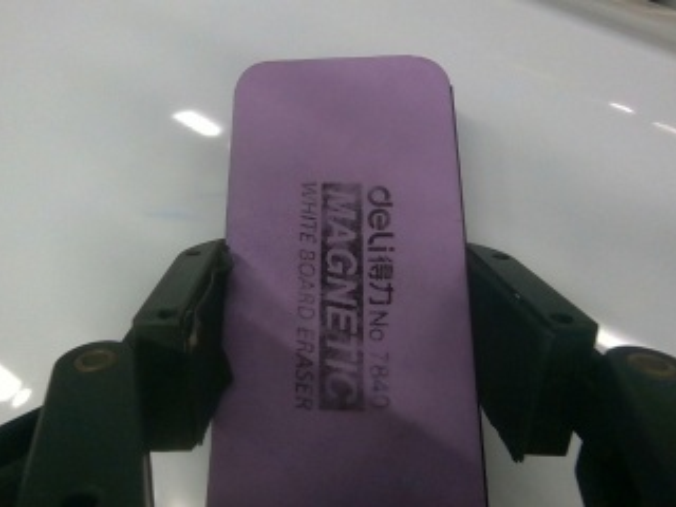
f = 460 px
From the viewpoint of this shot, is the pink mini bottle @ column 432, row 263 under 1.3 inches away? No pink mini bottle in view, so I can't say.
Camera distance of the purple whiteboard eraser @ column 345, row 263 (inches)? Roughly 3.3 inches
